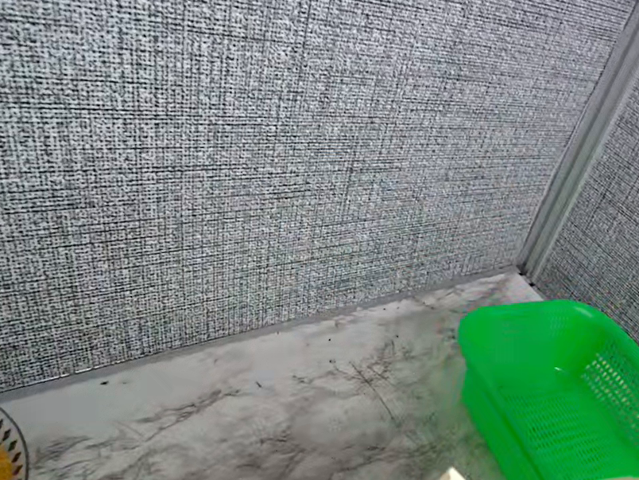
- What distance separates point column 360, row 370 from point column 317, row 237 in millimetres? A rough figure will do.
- 162 mm
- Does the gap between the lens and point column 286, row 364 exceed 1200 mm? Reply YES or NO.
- NO
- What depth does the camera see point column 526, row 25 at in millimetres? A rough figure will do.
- 650 mm
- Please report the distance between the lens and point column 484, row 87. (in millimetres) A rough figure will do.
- 675 mm
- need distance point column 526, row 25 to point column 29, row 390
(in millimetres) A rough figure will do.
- 647 mm
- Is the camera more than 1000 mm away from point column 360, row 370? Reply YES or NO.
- NO
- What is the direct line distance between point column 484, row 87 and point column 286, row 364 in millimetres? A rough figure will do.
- 403 mm
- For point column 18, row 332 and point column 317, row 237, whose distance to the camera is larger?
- point column 317, row 237
